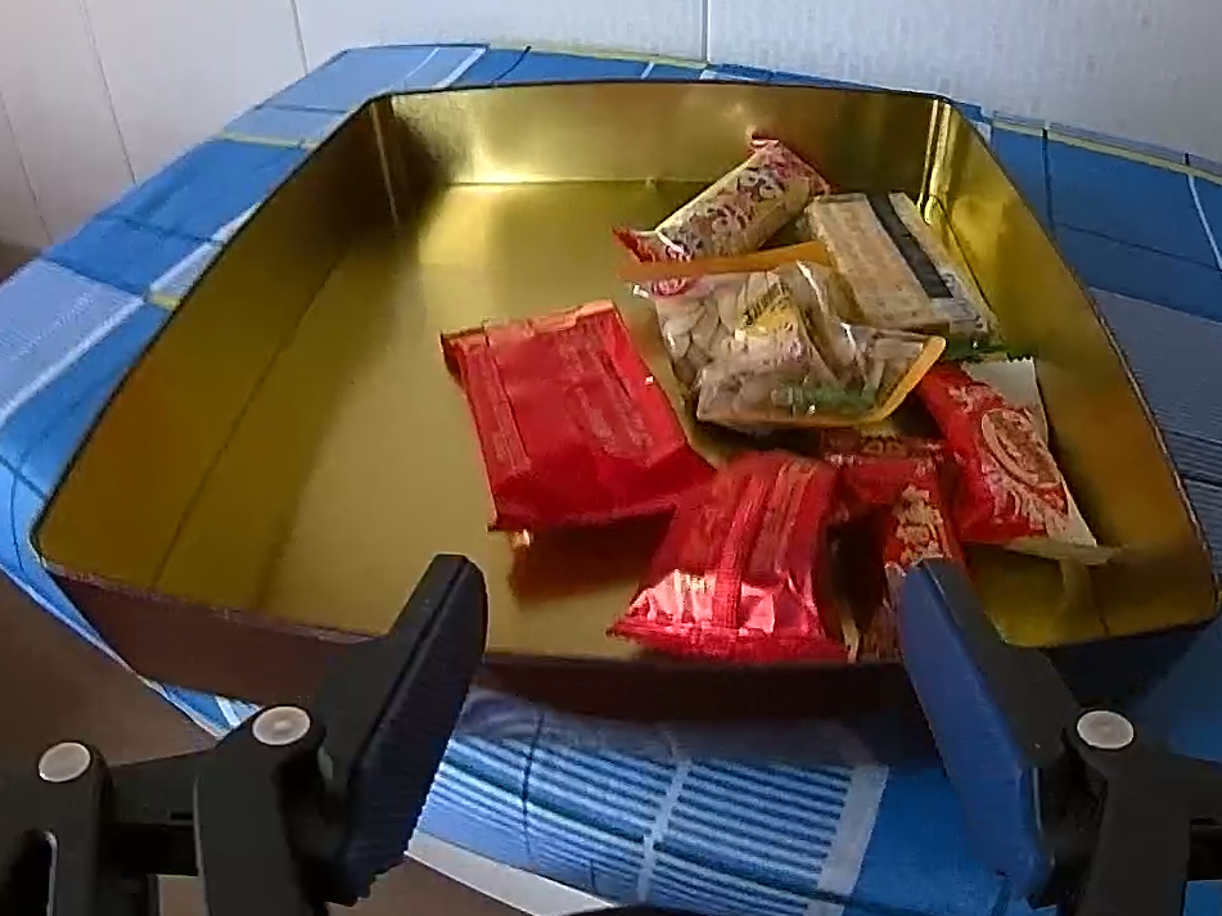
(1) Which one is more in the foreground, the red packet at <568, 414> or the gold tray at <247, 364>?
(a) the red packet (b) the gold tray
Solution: a
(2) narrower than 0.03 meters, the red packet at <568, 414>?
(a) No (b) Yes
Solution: a
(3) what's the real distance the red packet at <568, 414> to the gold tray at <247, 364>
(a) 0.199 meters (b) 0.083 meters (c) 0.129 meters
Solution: c
